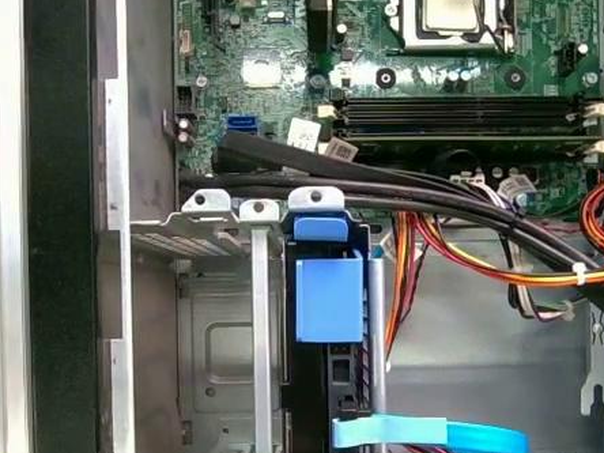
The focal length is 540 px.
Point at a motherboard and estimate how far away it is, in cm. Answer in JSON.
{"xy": [446, 75], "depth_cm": 30.9}
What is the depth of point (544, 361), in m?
0.330
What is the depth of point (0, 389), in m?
0.329
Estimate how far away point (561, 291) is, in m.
0.330
